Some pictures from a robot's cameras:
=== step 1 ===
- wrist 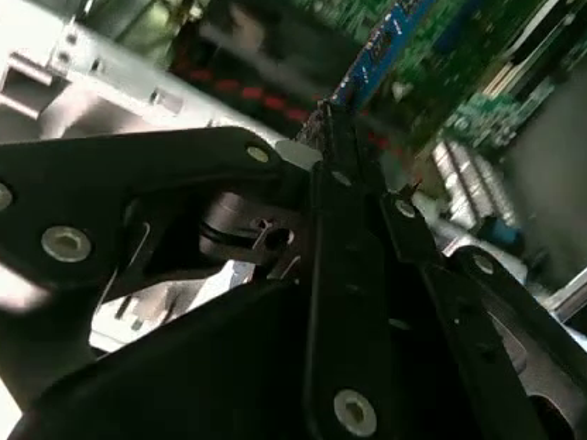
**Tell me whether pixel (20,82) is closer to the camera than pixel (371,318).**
no

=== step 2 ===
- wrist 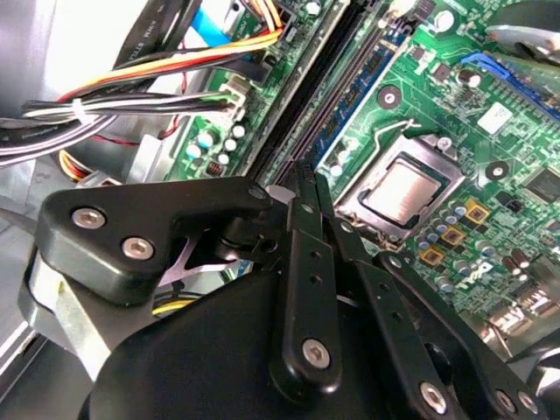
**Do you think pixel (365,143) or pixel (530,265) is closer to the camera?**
pixel (365,143)

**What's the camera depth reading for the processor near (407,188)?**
around 191 millimeters

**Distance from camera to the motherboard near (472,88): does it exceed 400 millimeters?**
no

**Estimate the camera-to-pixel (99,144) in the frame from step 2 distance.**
around 211 millimeters

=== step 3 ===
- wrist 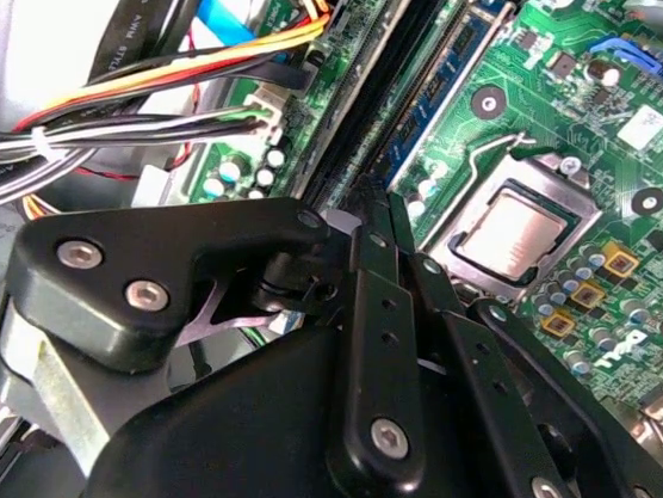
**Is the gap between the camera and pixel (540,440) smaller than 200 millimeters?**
yes

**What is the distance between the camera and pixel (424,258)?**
around 134 millimeters

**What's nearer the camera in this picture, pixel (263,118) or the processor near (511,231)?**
pixel (263,118)

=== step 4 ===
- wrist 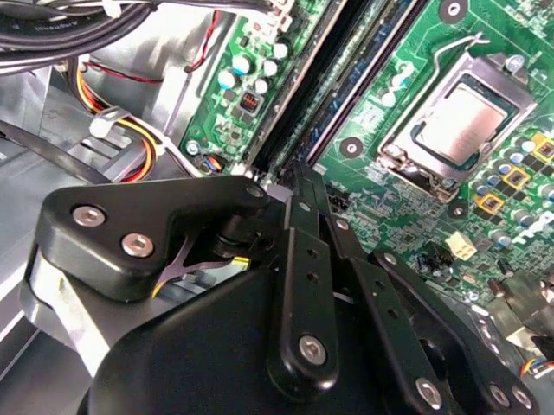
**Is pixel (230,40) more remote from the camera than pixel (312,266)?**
yes

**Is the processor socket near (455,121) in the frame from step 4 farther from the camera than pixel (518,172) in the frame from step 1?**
no

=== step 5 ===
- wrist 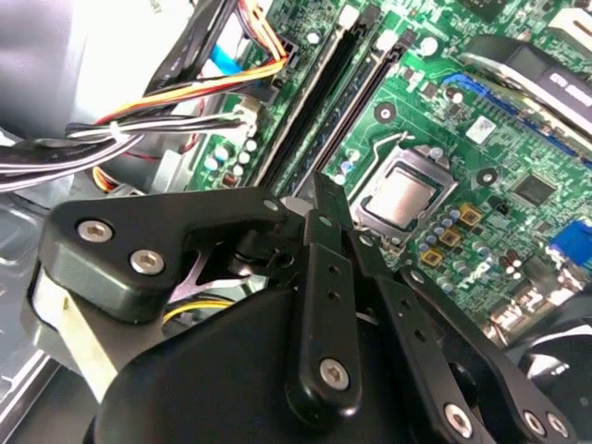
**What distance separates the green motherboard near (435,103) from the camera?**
around 200 millimeters

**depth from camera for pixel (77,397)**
around 224 millimeters

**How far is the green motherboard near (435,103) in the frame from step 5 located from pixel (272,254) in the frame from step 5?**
around 141 millimeters

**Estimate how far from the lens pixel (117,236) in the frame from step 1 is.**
around 80 millimeters

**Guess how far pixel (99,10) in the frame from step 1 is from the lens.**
around 221 millimeters

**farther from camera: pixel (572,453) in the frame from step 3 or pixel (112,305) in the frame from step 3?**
pixel (572,453) in the frame from step 3

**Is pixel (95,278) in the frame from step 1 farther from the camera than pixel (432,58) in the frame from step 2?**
no

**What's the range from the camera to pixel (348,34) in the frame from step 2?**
around 155 millimeters

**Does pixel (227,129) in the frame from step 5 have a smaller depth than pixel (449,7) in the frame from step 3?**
no

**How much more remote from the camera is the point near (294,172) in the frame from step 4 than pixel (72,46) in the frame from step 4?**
around 47 millimeters

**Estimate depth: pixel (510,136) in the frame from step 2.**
around 179 millimeters

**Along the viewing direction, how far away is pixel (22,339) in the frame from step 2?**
around 164 millimeters

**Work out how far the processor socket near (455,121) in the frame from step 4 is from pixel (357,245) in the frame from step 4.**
around 91 millimeters

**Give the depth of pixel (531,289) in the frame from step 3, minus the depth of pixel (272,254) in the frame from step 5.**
83 millimeters

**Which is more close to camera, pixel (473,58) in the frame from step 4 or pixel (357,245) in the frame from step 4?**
pixel (357,245) in the frame from step 4

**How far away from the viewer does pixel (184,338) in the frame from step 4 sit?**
around 63 millimeters

